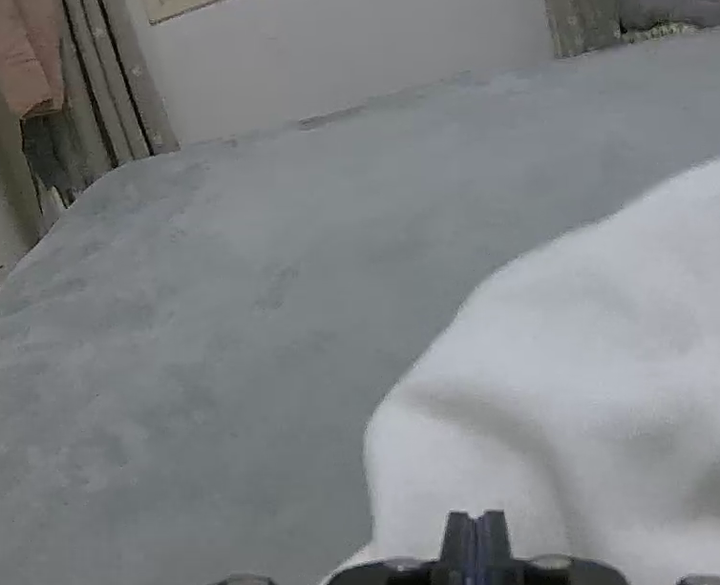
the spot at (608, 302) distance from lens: 193 millimeters
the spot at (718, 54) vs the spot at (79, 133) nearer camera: the spot at (718, 54)
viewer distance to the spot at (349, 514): 272 millimeters
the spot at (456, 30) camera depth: 2463 millimeters
